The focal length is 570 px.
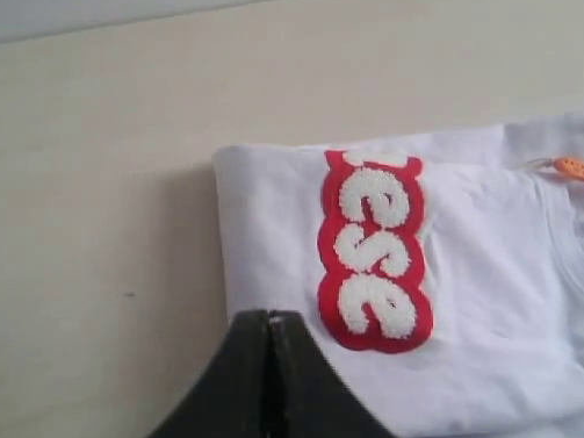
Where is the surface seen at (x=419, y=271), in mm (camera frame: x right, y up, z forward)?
(79, -32, 361)

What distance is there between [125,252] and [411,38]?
1.037 feet

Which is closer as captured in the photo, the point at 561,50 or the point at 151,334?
the point at 151,334

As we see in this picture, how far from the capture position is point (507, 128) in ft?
1.590

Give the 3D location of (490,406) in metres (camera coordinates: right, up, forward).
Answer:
(0.116, -0.109, 0.348)

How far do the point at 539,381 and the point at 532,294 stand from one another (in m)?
0.056

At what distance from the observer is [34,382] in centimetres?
33.8

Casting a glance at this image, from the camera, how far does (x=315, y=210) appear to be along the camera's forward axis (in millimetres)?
368

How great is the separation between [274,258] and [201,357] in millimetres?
79

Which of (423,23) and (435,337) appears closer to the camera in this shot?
(435,337)

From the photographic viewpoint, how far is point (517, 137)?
18.92 inches

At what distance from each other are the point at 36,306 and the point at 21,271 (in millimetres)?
27

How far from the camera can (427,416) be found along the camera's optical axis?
1.056ft

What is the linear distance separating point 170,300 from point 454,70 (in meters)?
0.317

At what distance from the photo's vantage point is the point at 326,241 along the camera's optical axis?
0.359m

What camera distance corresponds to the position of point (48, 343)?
13.73 inches

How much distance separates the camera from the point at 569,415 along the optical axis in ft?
1.211

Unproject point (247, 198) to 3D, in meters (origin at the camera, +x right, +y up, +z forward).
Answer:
(-0.029, 0.013, 0.367)

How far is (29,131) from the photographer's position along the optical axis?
0.410 m

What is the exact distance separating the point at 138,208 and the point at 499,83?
0.329m

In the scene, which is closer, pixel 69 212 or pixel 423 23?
pixel 69 212
